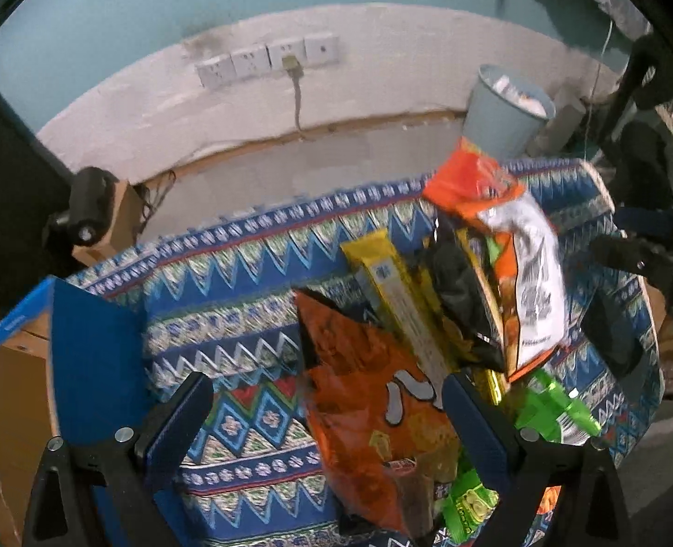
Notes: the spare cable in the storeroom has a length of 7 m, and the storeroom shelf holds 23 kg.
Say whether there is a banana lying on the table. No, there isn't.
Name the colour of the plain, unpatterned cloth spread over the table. The cloth is patterned, mostly blue and white.
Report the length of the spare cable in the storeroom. The spare cable in the storeroom is 7 m long.
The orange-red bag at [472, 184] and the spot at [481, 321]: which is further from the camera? The orange-red bag at [472, 184].
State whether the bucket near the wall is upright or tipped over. Upright.
